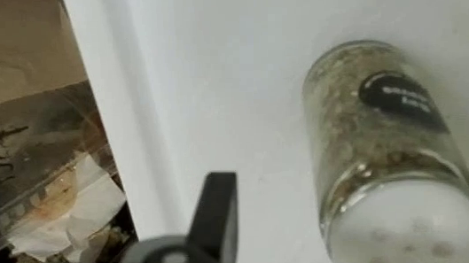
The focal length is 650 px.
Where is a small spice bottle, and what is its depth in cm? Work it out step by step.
Pixel: (402, 219)
Edges: (315, 188), (460, 156)
Size in the image = sqrt((460 - 315)^2 + (188 - 156)^2) = 148 px
Physical size ≈ 3.9 cm
Distance from the camera = focal length * physical size / size in the image = 650 * 3.9 / 148 = 17.1 cm
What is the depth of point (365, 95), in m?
0.20
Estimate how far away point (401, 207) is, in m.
0.16
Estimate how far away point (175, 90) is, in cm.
23.7
